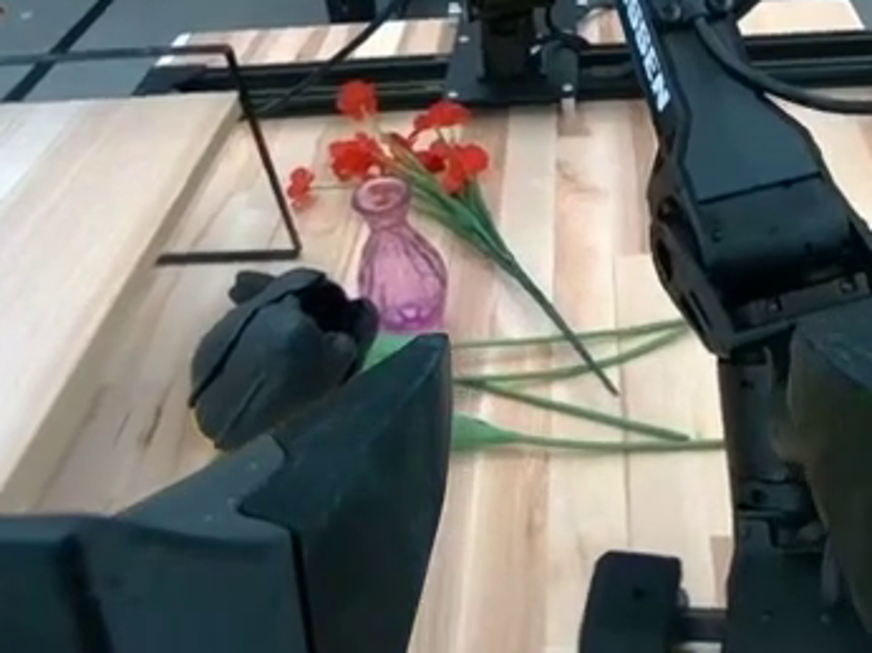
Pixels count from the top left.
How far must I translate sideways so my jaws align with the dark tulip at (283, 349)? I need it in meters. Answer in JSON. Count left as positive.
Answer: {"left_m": 0.064}
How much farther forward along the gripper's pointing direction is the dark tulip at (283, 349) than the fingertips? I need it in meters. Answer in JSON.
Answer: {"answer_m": 0.048}
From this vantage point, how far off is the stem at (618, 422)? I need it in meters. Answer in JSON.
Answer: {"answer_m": 0.497}
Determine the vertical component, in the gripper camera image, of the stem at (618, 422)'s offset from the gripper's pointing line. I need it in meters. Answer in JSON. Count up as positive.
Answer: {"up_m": -0.226}
